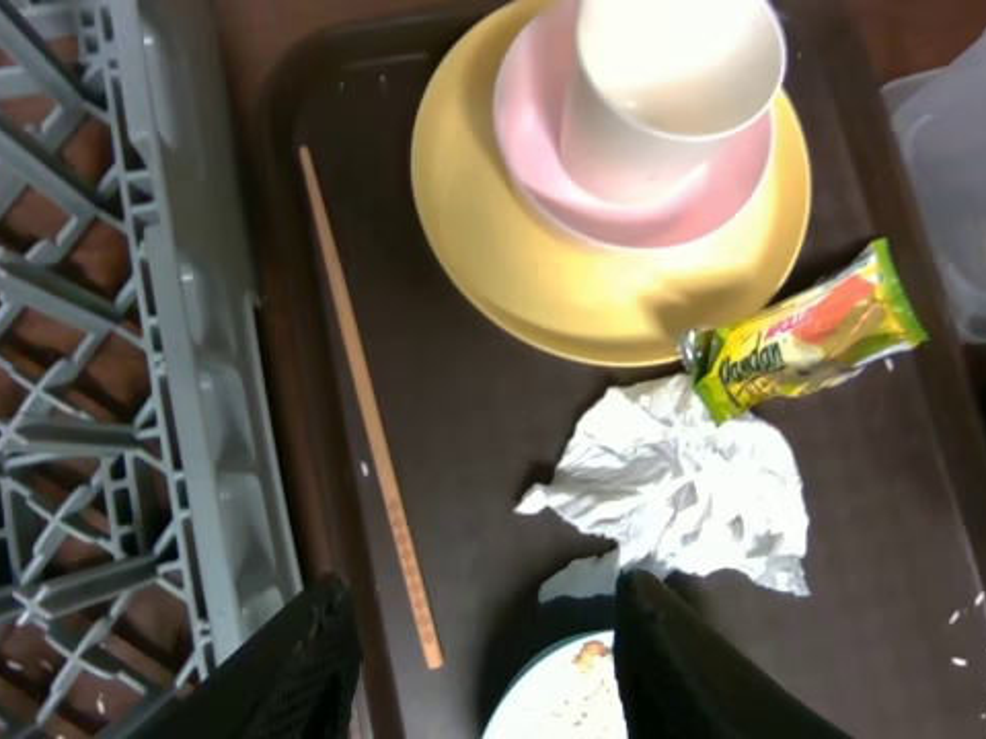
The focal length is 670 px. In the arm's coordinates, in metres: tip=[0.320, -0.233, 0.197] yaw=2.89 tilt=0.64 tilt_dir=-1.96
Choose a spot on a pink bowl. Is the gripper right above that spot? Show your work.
Pink bowl: pixel (685, 216)
Going straight down, the gripper lands at: (427, 528)
Gap right in the picture ≈ 0.104 m
Gap up in the picture ≈ 0.132 m
Picture right, in the arm's axes = (cos(yaw), sin(yaw)) = (cos(2.89), sin(2.89)) = (-0.969, 0.249)
Picture up, in the arm's axes = (-sin(yaw), cos(yaw)) = (-0.249, -0.969)
Move = gap right * picture right + gap up * picture up = 0.104 * (-0.969, 0.249) + 0.132 * (-0.249, -0.969) = (-0.134, -0.102) m
New position = tip + move = (0.320, -0.233) + (-0.134, -0.102) = (0.186, -0.335) m
Length of the move = sqrt((-0.134)^2 + (-0.102)^2) = 0.168 m
Lined up (within 0.02 m)? 0.168 >= 0.02, so no
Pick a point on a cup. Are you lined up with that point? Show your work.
Cup: pixel (674, 83)
Going straight down, the gripper lands at: (427, 528)
Gap right in the picture ≈ 0.081 m
Gap up in the picture ≈ 0.160 m
Picture right, in the arm's axes = (cos(yaw), sin(yaw)) = (cos(2.89), sin(2.89)) = (-0.969, 0.249)
Picture up, in the arm's axes = (-sin(yaw), cos(yaw)) = (-0.249, -0.969)
Move = gap right * picture right + gap up * picture up = 0.081 * (-0.969, 0.249) + 0.160 * (-0.249, -0.969) = (-0.118, -0.135) m
New position = tip + move = (0.320, -0.233) + (-0.118, -0.135) = (0.202, -0.368) m
Length of the move = sqrt((-0.118)^2 + (-0.135)^2) = 0.179 m
Lined up (within 0.02 m)? 0.179 >= 0.02, so no
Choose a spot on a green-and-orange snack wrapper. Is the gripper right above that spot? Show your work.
Green-and-orange snack wrapper: pixel (804, 347)
Going straight down, the gripper lands at: (427, 528)
Gap right in the picture ≈ 0.170 m
Gap up in the picture ≈ 0.083 m
Picture right, in the arm's axes = (cos(yaw), sin(yaw)) = (cos(2.89), sin(2.89)) = (-0.969, 0.249)
Picture up, in the arm's axes = (-sin(yaw), cos(yaw)) = (-0.249, -0.969)
Move = gap right * picture right + gap up * picture up = 0.170 * (-0.969, 0.249) + 0.083 * (-0.249, -0.969) = (-0.185, -0.038) m
New position = tip + move = (0.320, -0.233) + (-0.185, -0.038) = (0.135, -0.271) m
Length of the move = sqrt((-0.185)^2 + (-0.038)^2) = 0.189 m
Lined up (within 0.02 m)? 0.189 >= 0.02, so no
